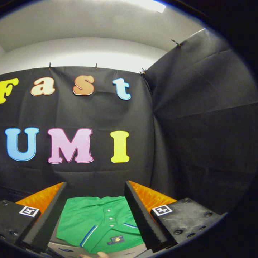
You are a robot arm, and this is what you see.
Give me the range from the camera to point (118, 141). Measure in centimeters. 96 cm
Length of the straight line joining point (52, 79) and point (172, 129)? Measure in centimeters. 119 cm
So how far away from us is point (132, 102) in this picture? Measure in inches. 44 in
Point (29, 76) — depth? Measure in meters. 0.76 m
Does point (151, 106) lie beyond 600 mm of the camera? yes
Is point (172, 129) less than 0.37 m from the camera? no
